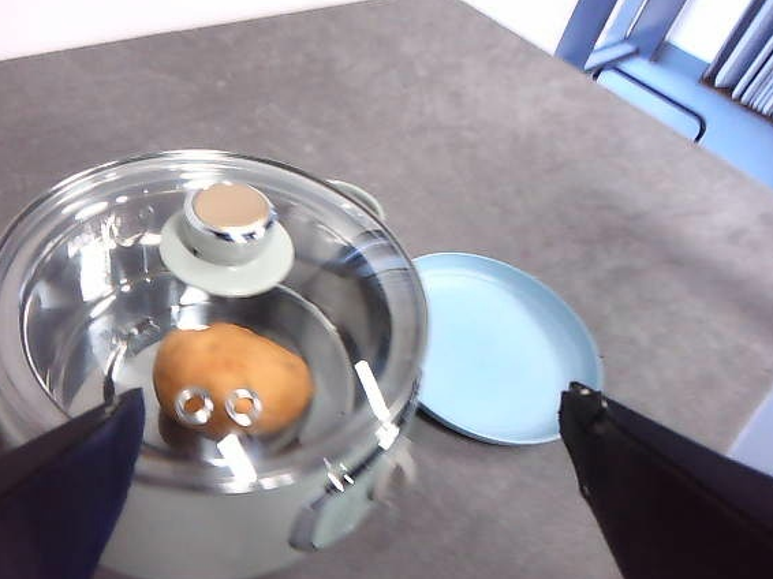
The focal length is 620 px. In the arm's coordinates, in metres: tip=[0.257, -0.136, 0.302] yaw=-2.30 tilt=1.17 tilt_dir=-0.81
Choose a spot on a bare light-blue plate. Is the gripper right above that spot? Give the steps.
Bare light-blue plate: at (507, 344)
Going straight down, the gripper lands: below the image
Error right in the image: about 0.188 m
Error up in the image: about 0.283 m
Image right, in the arm's axes = (cos(yaw), sin(yaw)) = (cos(-2.30), sin(-2.30)) = (-0.666, -0.746)
Image up, in the arm's axes = (-sin(yaw), cos(yaw)) = (0.746, -0.666)
Move = error right * image right + error up * image up = 0.188 * (-0.666, -0.746) + 0.283 * (0.746, -0.666) = (0.086, -0.329) m
New position = tip + move = (0.257, -0.136) + (0.086, -0.329) = (0.343, -0.465) m
Length of the move = sqrt(0.086^2 + (-0.329)^2) = 0.340 m
Lined up (within 0.02 m)? 0.340 >= 0.02, so no
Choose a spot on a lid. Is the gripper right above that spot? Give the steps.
Lid: at (62, 290)
Going straight down, the gripper lands: below the image
Error right in the image: about -0.147 m
Error up in the image: about 0.190 m
Image right, in the arm's axes = (cos(yaw), sin(yaw)) = (cos(-2.30), sin(-2.30)) = (-0.666, -0.746)
Image up, in the arm's axes = (-sin(yaw), cos(yaw)) = (0.746, -0.666)
Move = error right * image right + error up * image up = -0.147 * (-0.666, -0.746) + 0.190 * (0.746, -0.666) = (0.240, -0.017) m
New position = tip + move = (0.257, -0.136) + (0.240, -0.017) = (0.497, -0.153) m
Length of the move = sqrt(0.240^2 + (-0.017)^2) = 0.241 m
Lined up (within 0.02 m)? 0.241 >= 0.02, so no
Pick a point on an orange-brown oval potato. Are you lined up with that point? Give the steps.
Orange-brown oval potato: at (223, 358)
Going straight down, the gripper lands: below the image
Error right in the image: about -0.044 m
Error up in the image: about 0.144 m
Image right, in the arm's axes = (cos(yaw), sin(yaw)) = (cos(-2.30), sin(-2.30)) = (-0.666, -0.746)
Image up, in the arm's axes = (-sin(yaw), cos(yaw)) = (0.746, -0.666)
Move = error right * image right + error up * image up = -0.044 * (-0.666, -0.746) + 0.144 * (0.746, -0.666) = (0.137, -0.063) m
New position = tip + move = (0.257, -0.136) + (0.137, -0.063) = (0.394, -0.199) m
Length of the move = sqrt(0.137^2 + (-0.063)^2) = 0.151 m
Lined up (within 0.02 m)? 0.151 >= 0.02, so no
